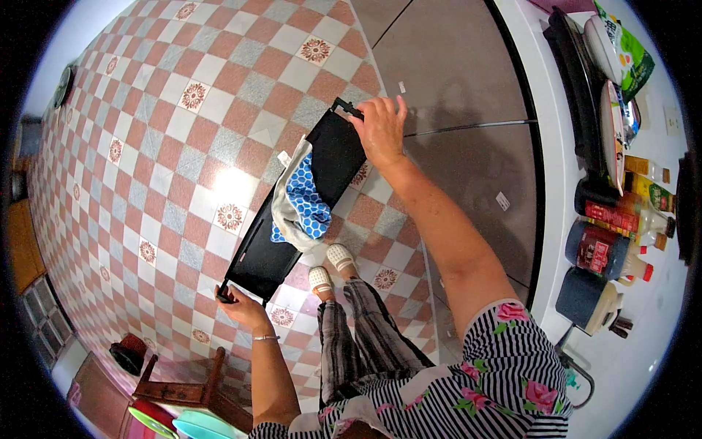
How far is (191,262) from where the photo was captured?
0.920m

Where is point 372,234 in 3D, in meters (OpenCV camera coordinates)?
(0.100, 0.131, 1.092)

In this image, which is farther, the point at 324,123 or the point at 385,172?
the point at 324,123

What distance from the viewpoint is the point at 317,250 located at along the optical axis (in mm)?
1035

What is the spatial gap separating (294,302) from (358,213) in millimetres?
583

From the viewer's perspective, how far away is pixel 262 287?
20.30 inches

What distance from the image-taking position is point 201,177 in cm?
85.9

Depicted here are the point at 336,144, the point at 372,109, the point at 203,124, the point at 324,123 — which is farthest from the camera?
the point at 203,124

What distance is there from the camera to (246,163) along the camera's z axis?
2.941 feet

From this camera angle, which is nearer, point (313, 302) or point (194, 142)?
point (194, 142)

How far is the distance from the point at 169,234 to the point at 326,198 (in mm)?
941

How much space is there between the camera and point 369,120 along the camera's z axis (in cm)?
36.3

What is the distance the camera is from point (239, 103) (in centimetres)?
81.5

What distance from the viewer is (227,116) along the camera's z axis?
2.701ft

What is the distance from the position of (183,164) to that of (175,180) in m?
0.089

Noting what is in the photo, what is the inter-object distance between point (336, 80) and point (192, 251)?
1083 mm

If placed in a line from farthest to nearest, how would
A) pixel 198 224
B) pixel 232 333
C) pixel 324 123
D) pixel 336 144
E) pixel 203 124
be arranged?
1. pixel 232 333
2. pixel 198 224
3. pixel 203 124
4. pixel 336 144
5. pixel 324 123

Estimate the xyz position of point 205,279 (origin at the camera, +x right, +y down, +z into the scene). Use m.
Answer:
(-0.765, 0.374, 0.952)

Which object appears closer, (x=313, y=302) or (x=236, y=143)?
(x=236, y=143)

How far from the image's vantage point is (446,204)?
325mm

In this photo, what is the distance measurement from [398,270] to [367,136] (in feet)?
3.143

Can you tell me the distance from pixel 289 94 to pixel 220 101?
0.320 metres

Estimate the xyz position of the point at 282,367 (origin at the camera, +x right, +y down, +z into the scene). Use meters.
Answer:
(-0.146, 0.337, 0.369)
